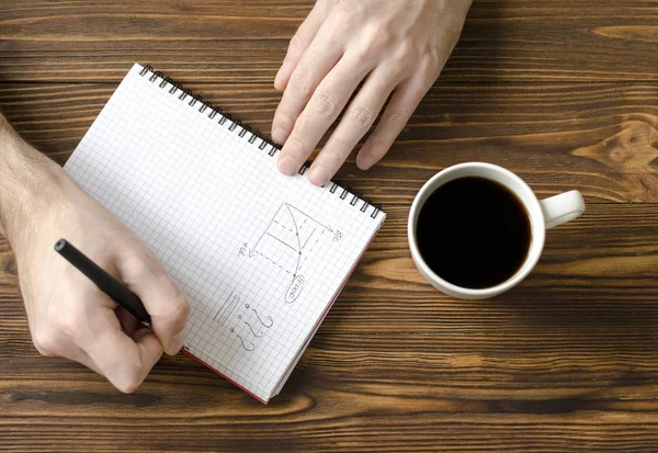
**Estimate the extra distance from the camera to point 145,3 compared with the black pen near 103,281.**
roughly 132 millimeters

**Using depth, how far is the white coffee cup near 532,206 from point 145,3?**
roughly 318 millimeters

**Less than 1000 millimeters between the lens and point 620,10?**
yes

